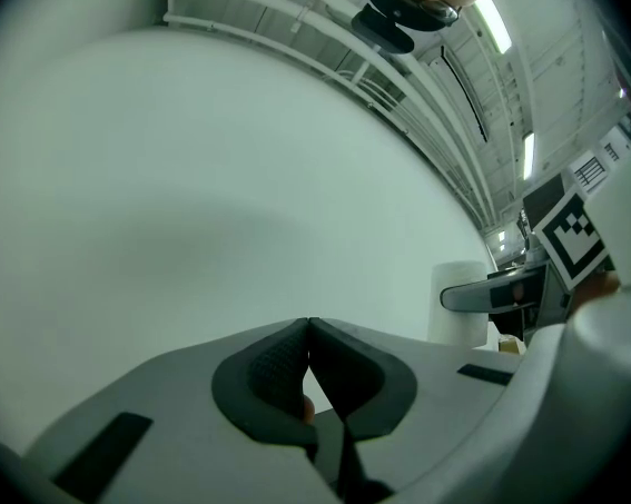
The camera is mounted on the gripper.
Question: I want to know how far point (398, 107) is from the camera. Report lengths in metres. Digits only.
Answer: 1.082

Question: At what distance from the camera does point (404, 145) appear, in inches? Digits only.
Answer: 46.5

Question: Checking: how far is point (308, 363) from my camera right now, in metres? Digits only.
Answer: 0.106

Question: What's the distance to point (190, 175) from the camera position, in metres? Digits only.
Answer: 0.169

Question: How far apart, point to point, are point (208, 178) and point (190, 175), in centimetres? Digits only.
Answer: 2.4

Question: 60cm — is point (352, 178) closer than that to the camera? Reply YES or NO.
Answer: YES

